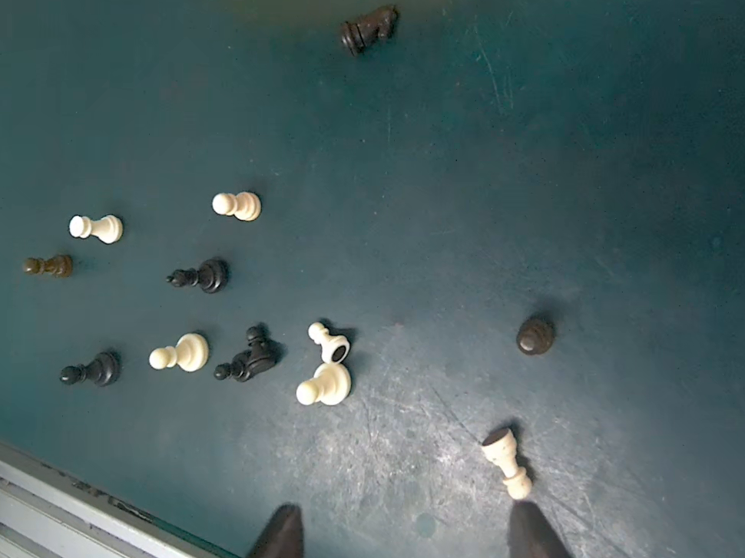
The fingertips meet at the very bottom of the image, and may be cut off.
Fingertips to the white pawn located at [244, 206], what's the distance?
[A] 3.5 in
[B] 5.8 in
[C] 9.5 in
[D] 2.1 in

[C] 9.5 in

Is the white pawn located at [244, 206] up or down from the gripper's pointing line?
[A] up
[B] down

[B] down

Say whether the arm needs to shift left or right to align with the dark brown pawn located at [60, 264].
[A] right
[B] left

[B] left

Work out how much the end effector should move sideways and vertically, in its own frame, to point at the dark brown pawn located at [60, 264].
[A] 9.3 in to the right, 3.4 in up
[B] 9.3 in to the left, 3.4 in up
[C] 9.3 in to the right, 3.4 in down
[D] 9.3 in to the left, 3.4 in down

[D] 9.3 in to the left, 3.4 in down

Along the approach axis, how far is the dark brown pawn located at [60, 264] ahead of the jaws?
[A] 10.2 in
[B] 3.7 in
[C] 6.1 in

[A] 10.2 in

